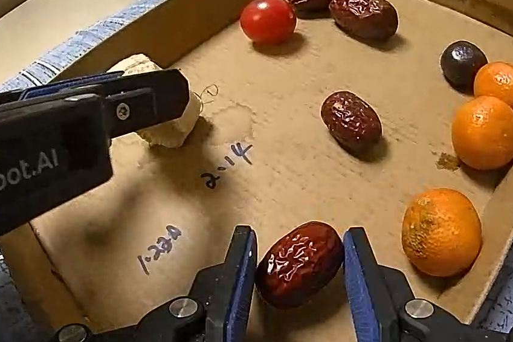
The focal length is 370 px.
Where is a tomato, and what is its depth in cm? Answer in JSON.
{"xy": [267, 19], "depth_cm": 20.4}
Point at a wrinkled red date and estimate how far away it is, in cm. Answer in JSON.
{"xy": [300, 264], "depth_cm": 11.1}
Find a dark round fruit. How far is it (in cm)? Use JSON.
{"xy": [463, 64], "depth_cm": 18.2}
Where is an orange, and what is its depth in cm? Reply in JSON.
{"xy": [441, 232], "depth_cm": 11.2}
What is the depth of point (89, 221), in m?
0.15
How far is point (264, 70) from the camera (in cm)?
20.7
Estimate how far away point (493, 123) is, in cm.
14.1
